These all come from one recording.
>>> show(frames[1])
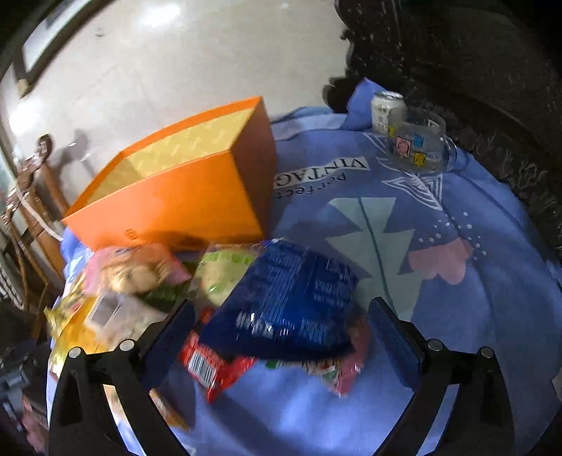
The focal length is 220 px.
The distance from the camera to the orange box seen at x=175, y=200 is 0.186 m.
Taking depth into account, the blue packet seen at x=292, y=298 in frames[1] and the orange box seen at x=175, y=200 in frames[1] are 0.143 m apart.
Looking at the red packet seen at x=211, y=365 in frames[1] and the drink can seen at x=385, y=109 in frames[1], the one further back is the drink can.
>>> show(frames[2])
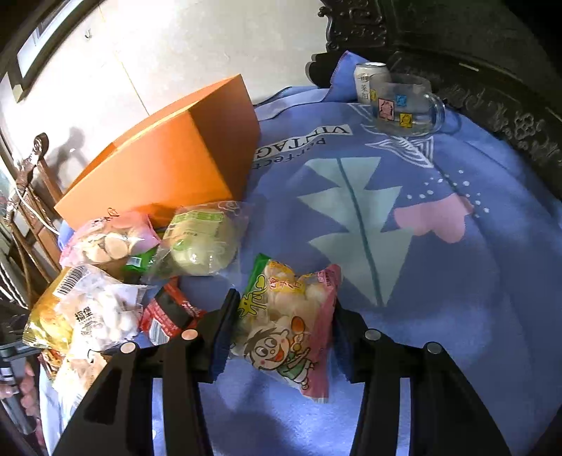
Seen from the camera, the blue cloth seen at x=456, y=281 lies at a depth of 0.110 m.
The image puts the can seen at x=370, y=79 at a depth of 0.221 m.
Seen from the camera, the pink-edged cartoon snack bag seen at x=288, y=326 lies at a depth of 0.092 m.
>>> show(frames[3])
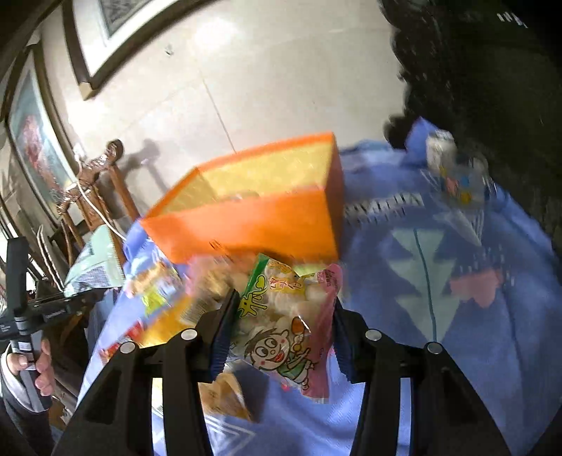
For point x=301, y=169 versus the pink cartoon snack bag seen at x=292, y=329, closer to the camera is the pink cartoon snack bag seen at x=292, y=329.
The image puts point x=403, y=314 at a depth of 0.189 m.
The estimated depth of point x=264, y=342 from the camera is 0.090 m.
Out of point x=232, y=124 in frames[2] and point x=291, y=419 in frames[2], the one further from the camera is point x=232, y=124 in frames[2].
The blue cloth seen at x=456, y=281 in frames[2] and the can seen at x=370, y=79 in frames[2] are 0.274 m apart.
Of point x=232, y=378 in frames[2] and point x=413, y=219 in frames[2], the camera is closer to point x=232, y=378 in frames[2].
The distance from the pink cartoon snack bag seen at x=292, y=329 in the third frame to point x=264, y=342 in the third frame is 0.014 m.
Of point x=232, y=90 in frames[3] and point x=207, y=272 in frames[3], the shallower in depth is point x=207, y=272 in frames[3].
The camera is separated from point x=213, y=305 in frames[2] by 0.154 m.
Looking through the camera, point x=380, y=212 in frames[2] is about 0.166 m away.
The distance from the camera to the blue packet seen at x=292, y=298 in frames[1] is 0.126 m.
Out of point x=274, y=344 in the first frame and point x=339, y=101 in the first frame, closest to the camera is point x=274, y=344 in the first frame.
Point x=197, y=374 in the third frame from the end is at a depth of 0.140 m.
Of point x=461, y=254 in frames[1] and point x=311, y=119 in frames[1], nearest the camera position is point x=461, y=254 in frames[1].
